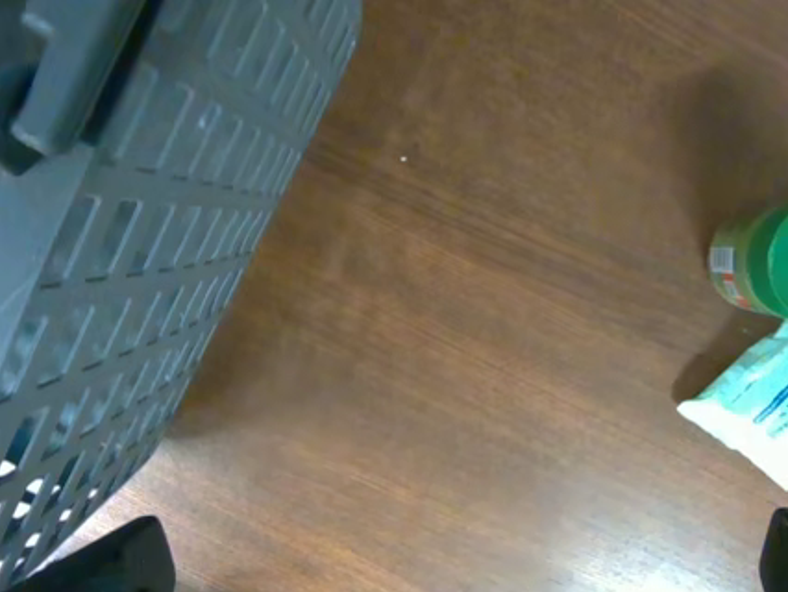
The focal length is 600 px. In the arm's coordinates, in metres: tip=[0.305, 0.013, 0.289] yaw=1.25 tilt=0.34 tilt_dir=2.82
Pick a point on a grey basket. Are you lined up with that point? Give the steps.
Grey basket: at (65, 278)
Where the gripper would land: (470, 334)
Error right in the image ≈ -0.113 m
Error up in the image ≈ 0.039 m
Image right, in the arm's axes = (cos(yaw), sin(yaw)) = (cos(1.25), sin(1.25)) = (0.315, 0.949)
Image up, in the arm's axes = (-sin(yaw), cos(yaw)) = (-0.949, 0.315)
Move = error right × image right + error up × image up = -0.113 × (0.315, 0.949) + 0.039 × (-0.949, 0.315) = (-0.073, -0.095) m
New position = tip + move = (0.305, 0.013) + (-0.073, -0.095) = (0.232, -0.082) m
Distance to move = √((-0.073)² + (-0.095)²) = 0.120 m
Lined up (within 0.02 m)? 0.120 ≥ 0.02, so no
